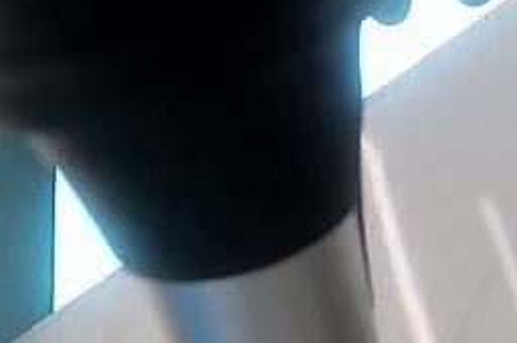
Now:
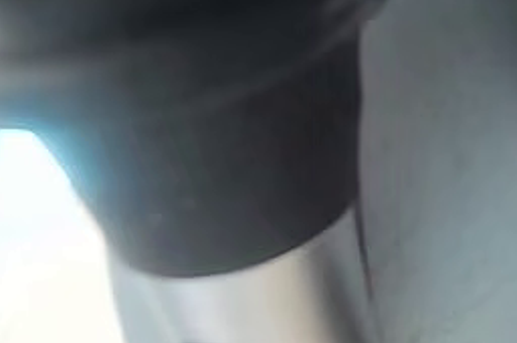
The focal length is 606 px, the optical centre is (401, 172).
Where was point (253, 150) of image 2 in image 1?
on the gripper
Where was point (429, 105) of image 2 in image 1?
out of view
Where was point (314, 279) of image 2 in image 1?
moved
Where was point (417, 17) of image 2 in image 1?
out of view
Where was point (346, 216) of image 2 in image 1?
on the gripper
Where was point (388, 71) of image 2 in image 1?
out of view
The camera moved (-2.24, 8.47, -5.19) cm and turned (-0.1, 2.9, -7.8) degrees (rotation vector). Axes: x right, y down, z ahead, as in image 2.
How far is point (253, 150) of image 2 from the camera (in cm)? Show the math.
In image 1: it moves with the camera, so can't triangulate
Depth by eye ≈ 6.5 cm
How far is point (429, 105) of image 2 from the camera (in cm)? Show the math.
In image 1: out of view, so can't triangulate
Depth by eye ≈ 8.8 cm
